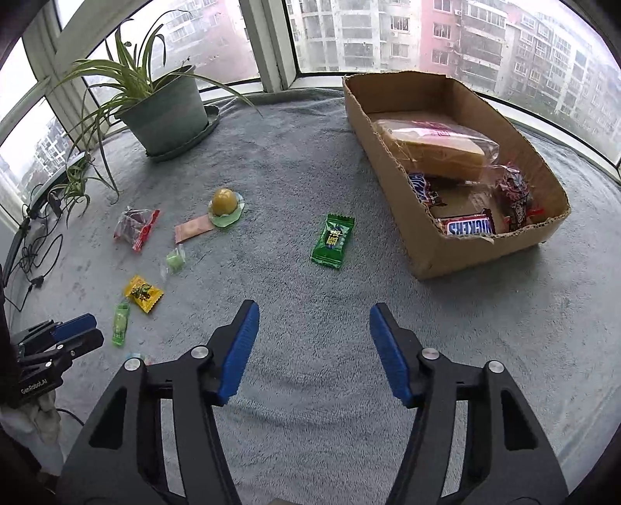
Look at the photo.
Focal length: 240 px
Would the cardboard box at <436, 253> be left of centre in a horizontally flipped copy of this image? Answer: Yes
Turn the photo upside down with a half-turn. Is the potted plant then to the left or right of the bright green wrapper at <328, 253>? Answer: Right
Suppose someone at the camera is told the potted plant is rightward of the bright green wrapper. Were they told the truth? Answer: No
